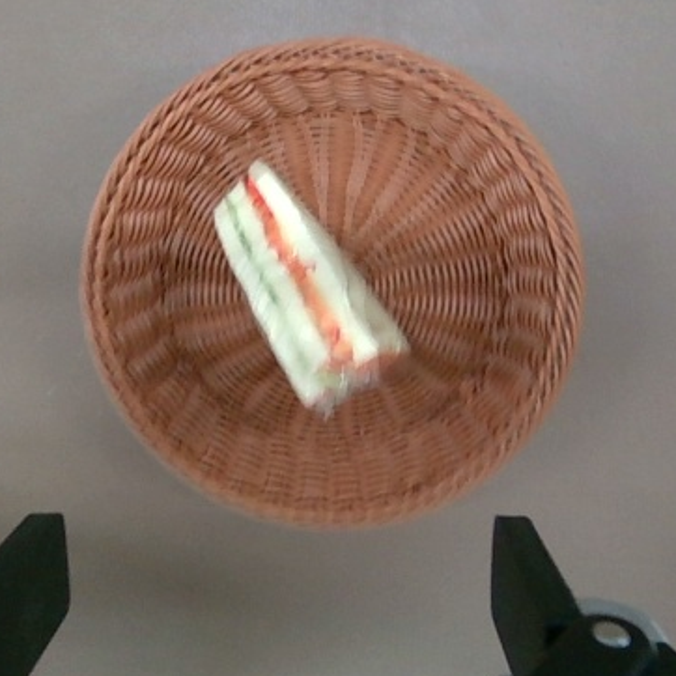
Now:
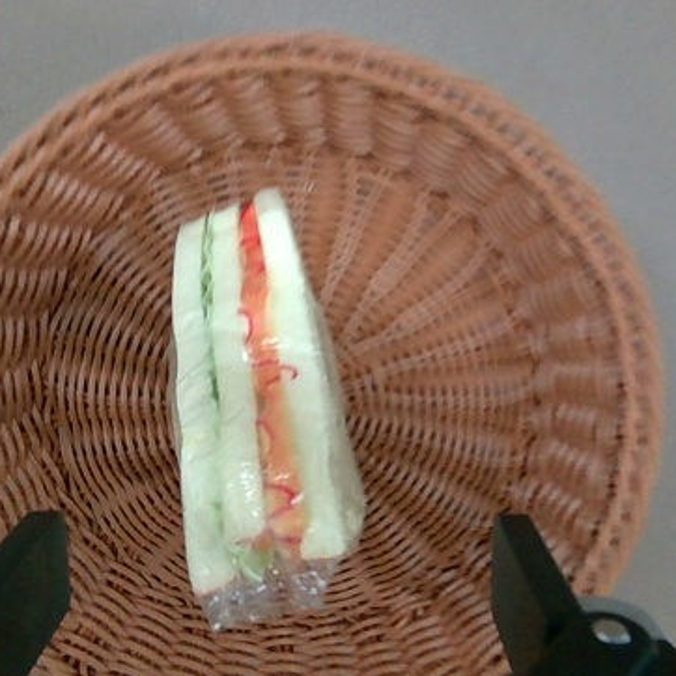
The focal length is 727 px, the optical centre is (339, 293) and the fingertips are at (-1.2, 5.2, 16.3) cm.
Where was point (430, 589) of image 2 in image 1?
[478, 371]
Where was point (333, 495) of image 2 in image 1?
[361, 325]
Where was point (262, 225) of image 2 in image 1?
[260, 186]
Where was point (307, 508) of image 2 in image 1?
[348, 338]
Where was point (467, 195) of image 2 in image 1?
[383, 104]
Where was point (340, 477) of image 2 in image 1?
[365, 314]
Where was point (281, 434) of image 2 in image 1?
[318, 303]
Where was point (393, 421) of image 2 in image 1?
[402, 272]
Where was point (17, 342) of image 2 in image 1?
[149, 327]
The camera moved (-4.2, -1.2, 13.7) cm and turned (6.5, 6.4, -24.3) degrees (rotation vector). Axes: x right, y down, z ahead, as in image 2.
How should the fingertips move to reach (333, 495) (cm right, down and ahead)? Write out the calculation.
Same point in image 1: (361, 325)
Lens distortion: small
Without the rotation = (361, 325) rotated by (-6.5, -6.4, 24.3) degrees = (249, 395)
Disparity in y = 395 - 495 = -100 px
Pixels from centre = 395 - 293 = 102 px
Depth = (focal length × move down - pixels from centre × move ahead) / disparity = (727 × (-1.2) - 102 × 13.7) / (-100) = (-872.4 - 1397.4) / (-100) = -2269.8 / (-100) = 22.7 cm
Right of the camera = (x - centre x) × depth / focal length = (333 - 339) × 22.7 / 727 = -0.2 cm
Down from the camera = (y - centre y) × depth / focal length = (495 - 293) × 22.7 / 727 = 6.3 cm
Offset = (right, down, depth) - fingertips = (-0.2, 6.3, 22.7) - (-1.2, 5.2, 16.3) = (1.0, 1.1, 6.4) cm
Would the fingertips close on that exact spot? no
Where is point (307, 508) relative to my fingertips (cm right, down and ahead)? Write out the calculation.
Same point in image 1: (348, 338)
Lens distortion: small
Without the rotation = (348, 338) rotated by (-6.5, -6.4, 24.3) degrees = (231, 402)
Disparity in y = 402 - 508 = -106 px
Pixels from centre = 402 - 293 = 109 px
Depth = (focal length × move down - pixels from centre × move ahead) / disparity = (727 × (-1.2) - 109 × 13.7) / (-106) = (-872.4 - 1493.3) / (-106) = -2365.7 / (-106) = 22.3 cm
Right of the camera = (x - centre x) × depth / focal length = (307 - 339) × 22.3 / 727 = -1.0 cm
Down from the camera = (y - centre y) × depth / focal length = (508 - 293) × 22.3 / 727 = 6.6 cm
Offset = (right, down, depth) - fingertips = (-1.0, 6.6, 22.3) - (-1.2, 5.2, 16.3) = (0.2, 1.4, 6.0) cm
Would the fingertips close on that exact spot? no
